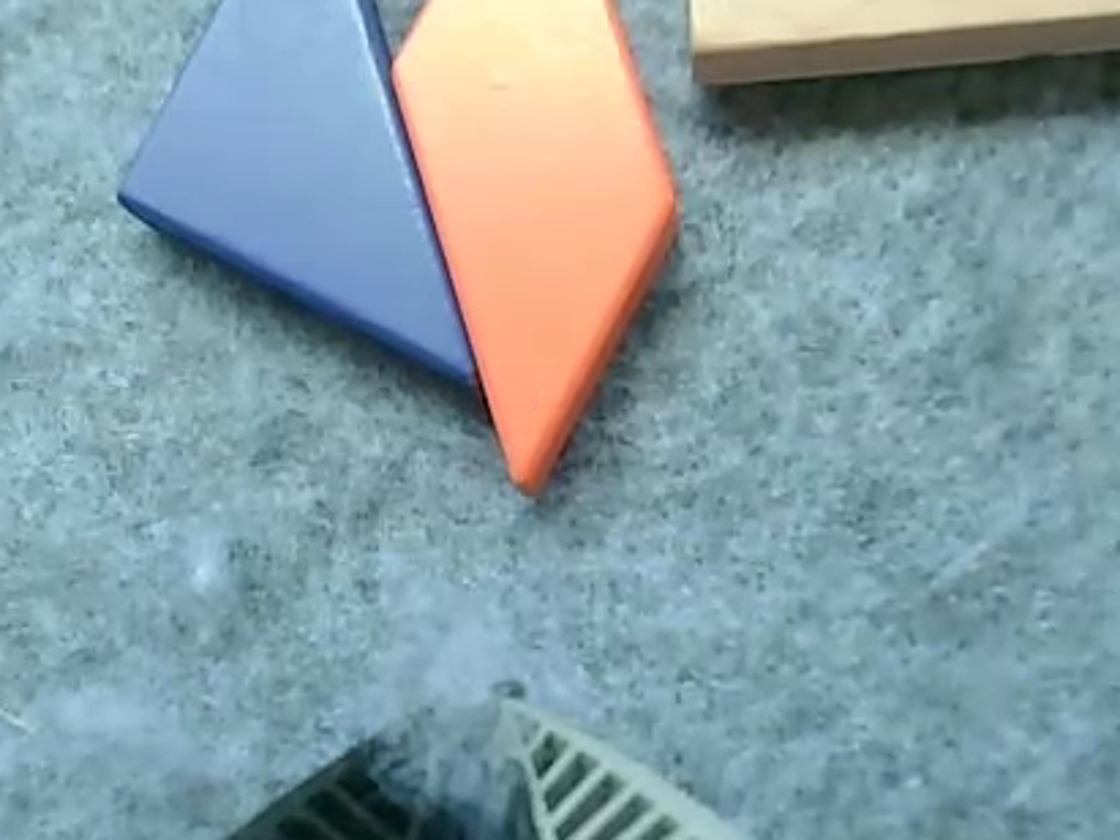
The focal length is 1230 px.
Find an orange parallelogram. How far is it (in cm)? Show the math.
Location: (527, 118)
Edge pixels: (434, 213), (662, 146)
Apparent span = √((662 - 434)² + (213 - 146)²) = 238 px
True span ≈ 2.5 cm
Distance from the camera = focal length · true span / apparent span = 1230 · 2.5 / 238 = 12.9 cm
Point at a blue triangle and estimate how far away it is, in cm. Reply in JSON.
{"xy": [273, 165], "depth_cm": 13.7}
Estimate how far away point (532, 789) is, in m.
0.114
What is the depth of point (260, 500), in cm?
14.4
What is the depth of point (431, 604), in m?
0.140
